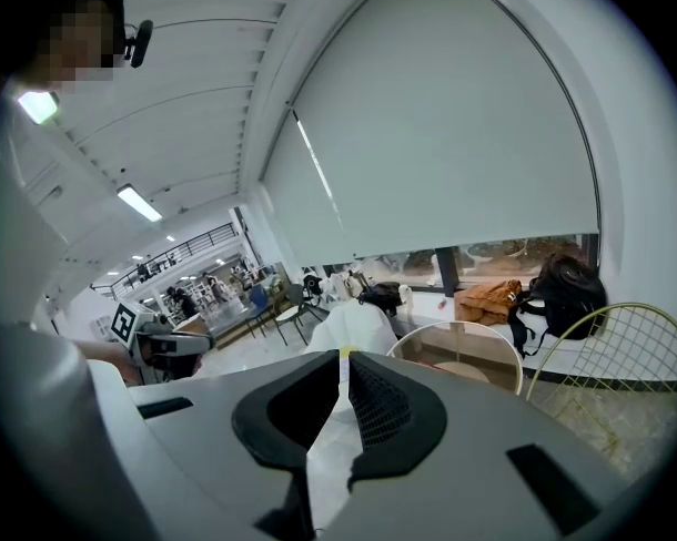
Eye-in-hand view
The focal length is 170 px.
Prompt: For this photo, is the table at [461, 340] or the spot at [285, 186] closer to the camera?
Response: The table at [461, 340].

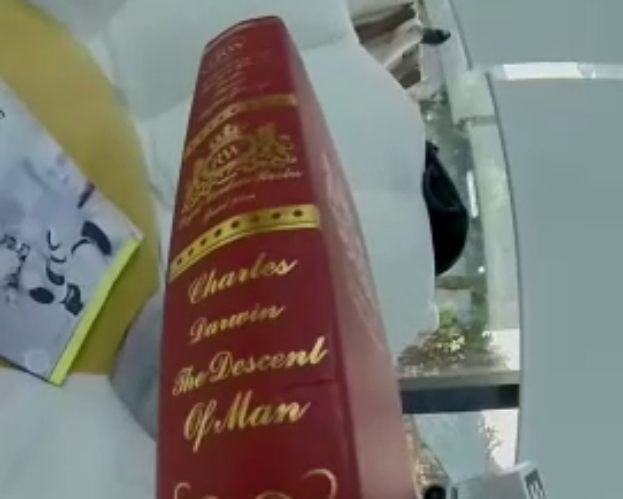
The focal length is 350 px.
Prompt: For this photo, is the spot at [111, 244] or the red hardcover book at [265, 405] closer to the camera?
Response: The red hardcover book at [265, 405].

